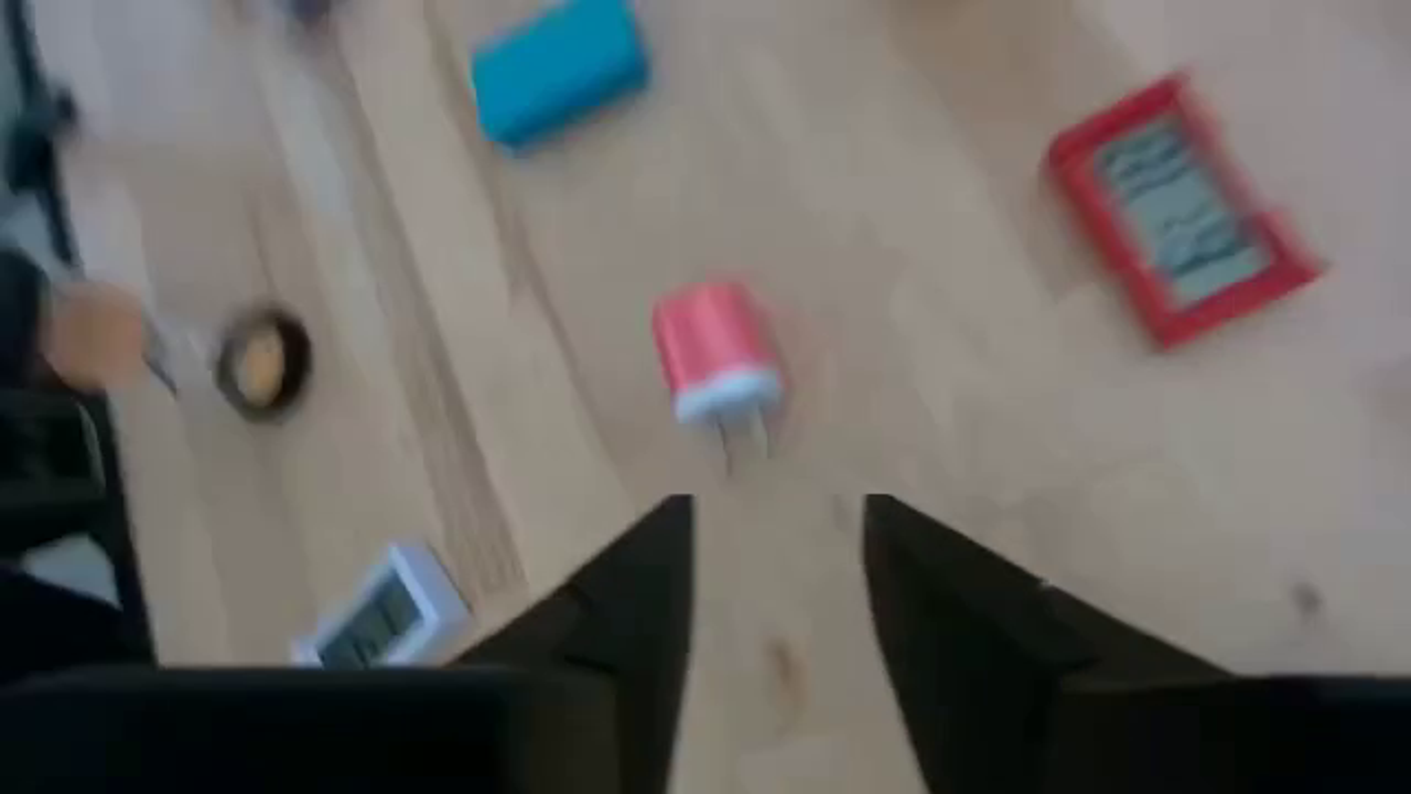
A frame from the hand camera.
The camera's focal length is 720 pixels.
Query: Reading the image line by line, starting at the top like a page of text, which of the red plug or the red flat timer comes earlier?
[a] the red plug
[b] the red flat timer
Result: [b] the red flat timer
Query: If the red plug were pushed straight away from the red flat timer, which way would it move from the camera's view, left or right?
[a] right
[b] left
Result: [b] left
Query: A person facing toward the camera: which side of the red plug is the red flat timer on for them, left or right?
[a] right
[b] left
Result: [b] left
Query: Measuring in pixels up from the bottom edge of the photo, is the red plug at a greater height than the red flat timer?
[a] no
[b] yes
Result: [a] no
